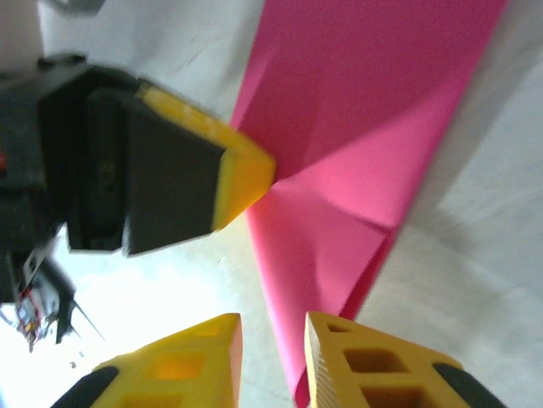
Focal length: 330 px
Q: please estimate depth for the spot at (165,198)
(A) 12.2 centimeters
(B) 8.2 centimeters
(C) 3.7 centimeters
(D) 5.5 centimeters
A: A
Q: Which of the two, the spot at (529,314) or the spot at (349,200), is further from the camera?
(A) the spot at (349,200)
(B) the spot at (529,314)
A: A
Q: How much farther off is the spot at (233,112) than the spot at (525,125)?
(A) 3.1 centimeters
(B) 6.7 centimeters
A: B
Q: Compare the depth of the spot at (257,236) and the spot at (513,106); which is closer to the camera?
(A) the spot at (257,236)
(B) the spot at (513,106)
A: B
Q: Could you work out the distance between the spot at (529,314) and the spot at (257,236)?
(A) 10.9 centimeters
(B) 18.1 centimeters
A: A
